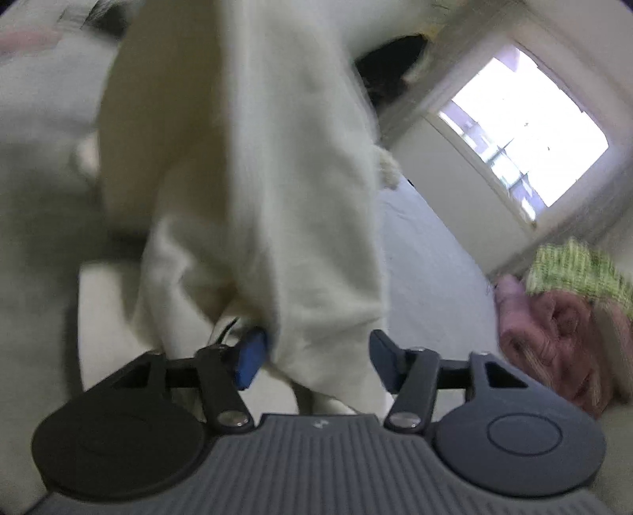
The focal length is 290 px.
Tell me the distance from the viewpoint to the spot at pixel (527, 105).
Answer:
1.79m.
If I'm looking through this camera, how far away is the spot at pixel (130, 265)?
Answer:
0.17m.
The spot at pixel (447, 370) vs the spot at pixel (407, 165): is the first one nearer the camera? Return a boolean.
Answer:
True
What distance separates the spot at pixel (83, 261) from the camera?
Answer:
0.14m.
